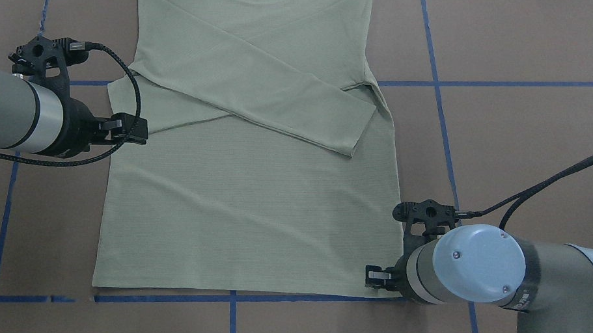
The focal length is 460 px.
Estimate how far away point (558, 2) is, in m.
0.979
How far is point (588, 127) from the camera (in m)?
0.875
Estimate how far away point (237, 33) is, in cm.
93.5
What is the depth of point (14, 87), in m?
0.430
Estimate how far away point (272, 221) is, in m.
0.797
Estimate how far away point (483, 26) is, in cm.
94.7
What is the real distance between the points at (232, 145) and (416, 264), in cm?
40.3
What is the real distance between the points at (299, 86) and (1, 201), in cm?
58.7
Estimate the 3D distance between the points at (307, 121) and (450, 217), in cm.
32.2
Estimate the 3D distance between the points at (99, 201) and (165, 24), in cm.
38.1
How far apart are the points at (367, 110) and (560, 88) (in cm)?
39.1
